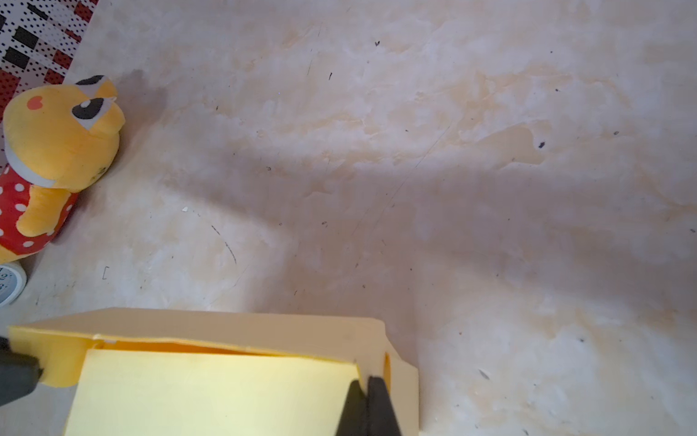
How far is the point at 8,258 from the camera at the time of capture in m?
0.340

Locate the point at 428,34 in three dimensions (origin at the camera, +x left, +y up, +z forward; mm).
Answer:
(-66, 140, 251)

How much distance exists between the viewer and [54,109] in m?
0.307

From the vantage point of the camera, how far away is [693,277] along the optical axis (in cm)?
15.6

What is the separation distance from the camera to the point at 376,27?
0.895ft

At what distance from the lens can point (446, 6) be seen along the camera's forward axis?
251mm

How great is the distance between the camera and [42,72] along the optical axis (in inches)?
19.51

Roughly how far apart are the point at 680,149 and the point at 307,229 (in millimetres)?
245

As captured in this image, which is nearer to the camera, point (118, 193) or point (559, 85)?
point (559, 85)

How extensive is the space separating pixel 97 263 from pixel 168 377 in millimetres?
301

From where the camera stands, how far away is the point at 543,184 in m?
0.194

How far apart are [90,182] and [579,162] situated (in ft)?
1.507

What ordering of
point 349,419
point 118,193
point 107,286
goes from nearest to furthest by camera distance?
point 349,419 → point 107,286 → point 118,193

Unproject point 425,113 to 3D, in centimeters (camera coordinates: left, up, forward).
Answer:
(-6.0, 7.5, 23.7)

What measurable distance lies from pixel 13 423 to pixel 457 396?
0.459 metres

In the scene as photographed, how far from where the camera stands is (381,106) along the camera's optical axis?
0.830ft

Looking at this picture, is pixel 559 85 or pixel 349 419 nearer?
pixel 349 419

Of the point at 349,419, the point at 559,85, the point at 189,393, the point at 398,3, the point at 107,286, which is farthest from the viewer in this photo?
the point at 107,286

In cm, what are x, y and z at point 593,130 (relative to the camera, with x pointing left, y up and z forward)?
(-15.6, 5.2, 19.0)

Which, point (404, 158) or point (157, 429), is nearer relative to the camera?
point (157, 429)

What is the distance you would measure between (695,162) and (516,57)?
0.400 feet

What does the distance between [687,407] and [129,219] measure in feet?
1.507

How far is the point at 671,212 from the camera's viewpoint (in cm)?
16.5
